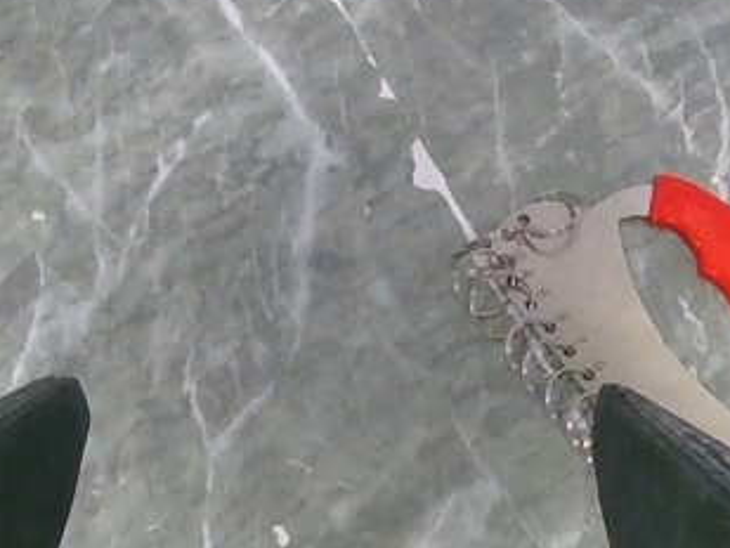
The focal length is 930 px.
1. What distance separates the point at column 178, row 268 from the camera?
316 millimeters.
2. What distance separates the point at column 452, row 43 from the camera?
354 millimeters.
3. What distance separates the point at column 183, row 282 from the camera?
314 millimeters.
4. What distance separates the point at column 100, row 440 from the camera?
292 millimeters.
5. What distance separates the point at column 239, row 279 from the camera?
314 millimeters.
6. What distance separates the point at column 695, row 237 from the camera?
319 millimeters.
